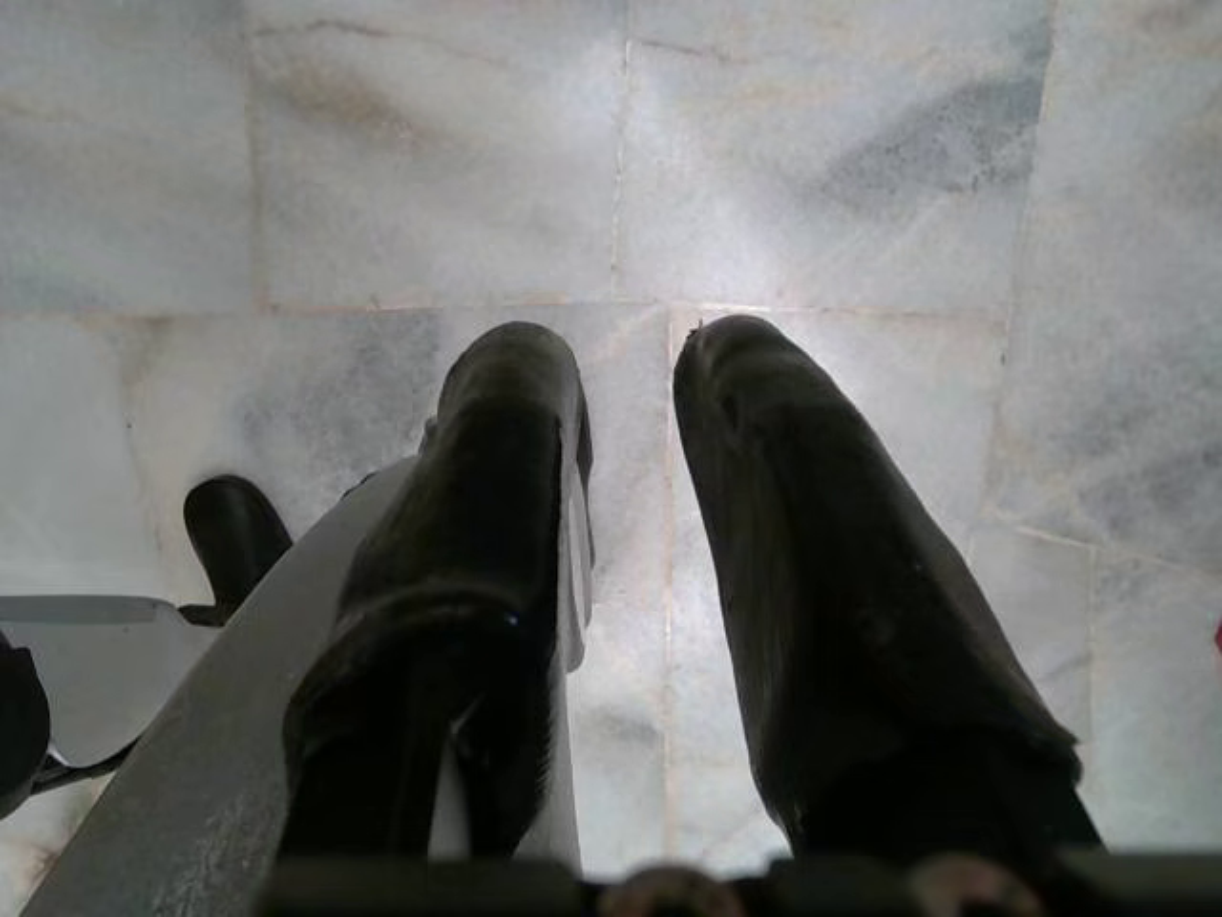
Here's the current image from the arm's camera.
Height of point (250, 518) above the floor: 0.8 in.
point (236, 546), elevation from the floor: 1.2 in.
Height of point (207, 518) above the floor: 0.9 in.
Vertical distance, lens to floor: 24.2 in.
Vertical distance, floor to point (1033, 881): 22.2 in.
